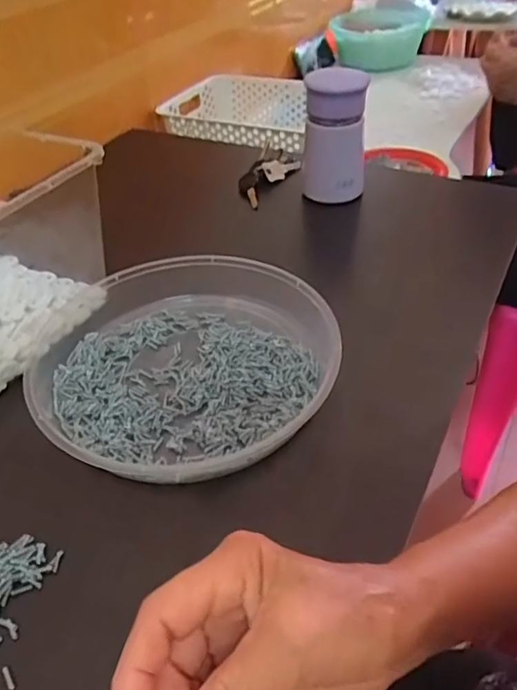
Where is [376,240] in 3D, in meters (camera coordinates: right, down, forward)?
(0.158, -0.140, 0.739)

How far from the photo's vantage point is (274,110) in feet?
3.475

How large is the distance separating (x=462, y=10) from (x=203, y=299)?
5.060 ft

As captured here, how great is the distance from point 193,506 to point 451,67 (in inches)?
53.80

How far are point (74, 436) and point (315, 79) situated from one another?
43.3 cm

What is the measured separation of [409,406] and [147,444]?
19.2 centimetres

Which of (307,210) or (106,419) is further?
(307,210)

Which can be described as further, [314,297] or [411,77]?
[411,77]

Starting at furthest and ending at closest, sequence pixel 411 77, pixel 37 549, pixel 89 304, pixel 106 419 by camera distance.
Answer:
1. pixel 411 77
2. pixel 89 304
3. pixel 106 419
4. pixel 37 549

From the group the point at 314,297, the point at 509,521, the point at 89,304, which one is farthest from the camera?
the point at 89,304

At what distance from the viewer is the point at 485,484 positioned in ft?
3.796

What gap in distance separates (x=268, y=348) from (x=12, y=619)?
0.847 ft

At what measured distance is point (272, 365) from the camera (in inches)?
17.39

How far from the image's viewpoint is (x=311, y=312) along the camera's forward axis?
1.512ft

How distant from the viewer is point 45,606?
31.5cm

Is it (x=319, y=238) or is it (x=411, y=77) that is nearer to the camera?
(x=319, y=238)

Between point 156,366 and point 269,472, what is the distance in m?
0.140

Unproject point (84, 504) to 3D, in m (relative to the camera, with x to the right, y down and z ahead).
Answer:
(-0.115, 0.105, 0.362)

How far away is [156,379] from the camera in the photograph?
445mm

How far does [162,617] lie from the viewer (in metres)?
0.215

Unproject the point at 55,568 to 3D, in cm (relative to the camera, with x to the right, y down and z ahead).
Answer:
(-12.2, 13.4, 33.0)

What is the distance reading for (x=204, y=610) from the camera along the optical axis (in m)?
0.218

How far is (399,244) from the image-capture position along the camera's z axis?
742 mm
